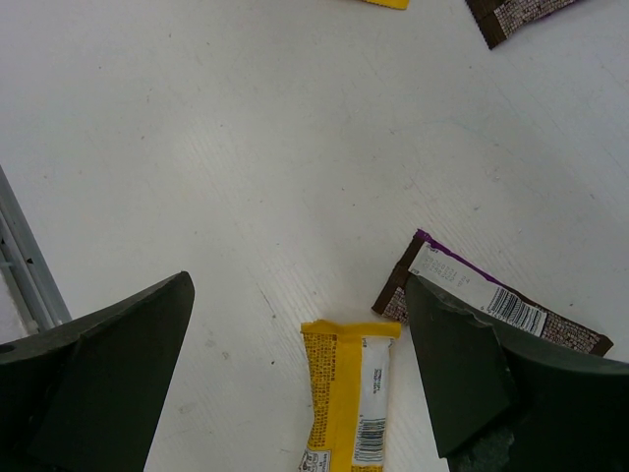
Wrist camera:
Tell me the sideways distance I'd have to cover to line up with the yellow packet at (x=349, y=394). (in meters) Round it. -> Something like 0.03 m right.
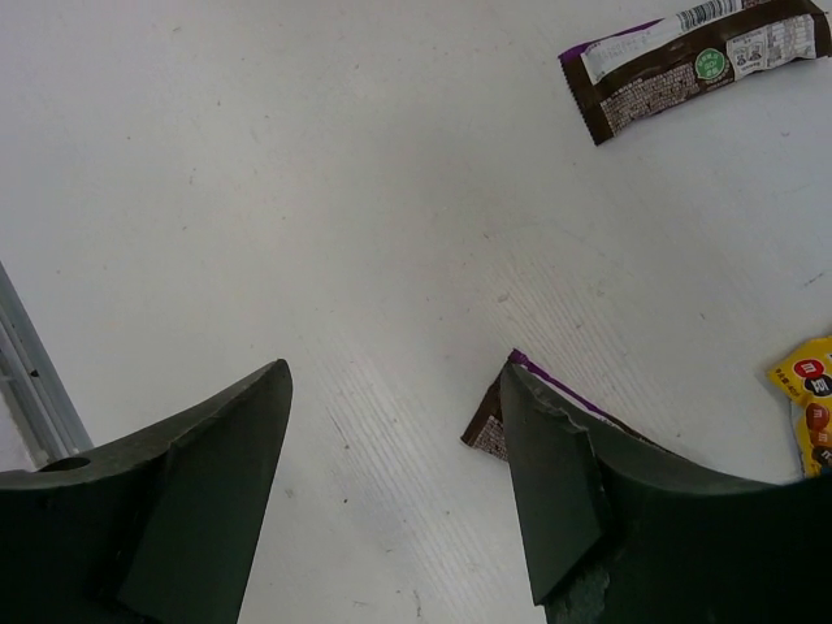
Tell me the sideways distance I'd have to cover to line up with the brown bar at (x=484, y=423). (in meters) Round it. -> Something like 0.05 m right.
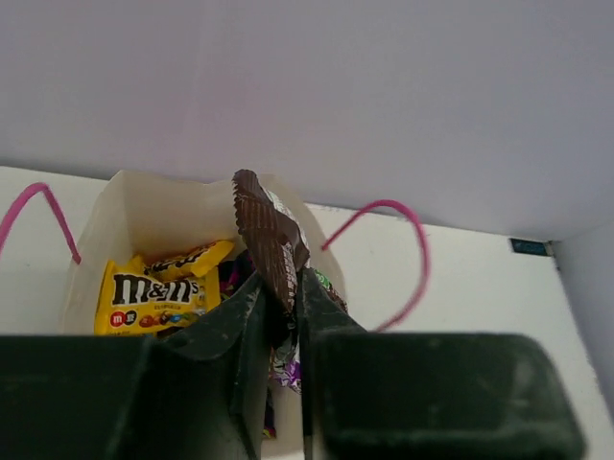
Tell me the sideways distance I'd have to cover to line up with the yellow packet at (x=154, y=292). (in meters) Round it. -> Something like 0.12 m left.
